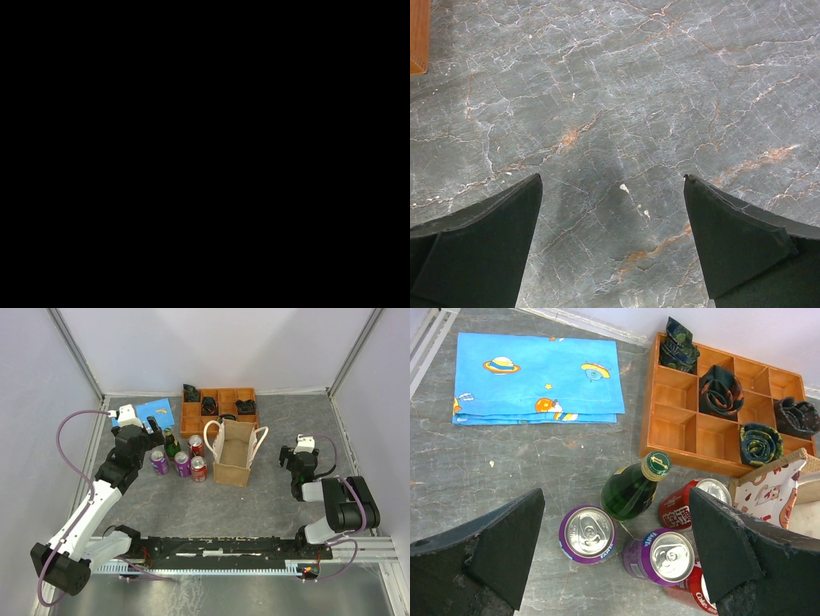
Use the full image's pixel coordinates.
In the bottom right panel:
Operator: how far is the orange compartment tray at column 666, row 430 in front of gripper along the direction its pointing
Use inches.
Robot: 10.3 in.
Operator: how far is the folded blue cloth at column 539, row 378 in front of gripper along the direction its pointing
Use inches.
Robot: 12.5 in.
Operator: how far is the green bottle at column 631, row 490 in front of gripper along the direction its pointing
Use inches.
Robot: 2.9 in.
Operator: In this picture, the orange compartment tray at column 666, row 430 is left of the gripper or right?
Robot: Right.
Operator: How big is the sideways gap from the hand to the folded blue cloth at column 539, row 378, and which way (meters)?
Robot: Left by 0.137 m.
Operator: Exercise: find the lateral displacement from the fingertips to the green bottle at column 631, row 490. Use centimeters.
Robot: Right by 1.8 cm.
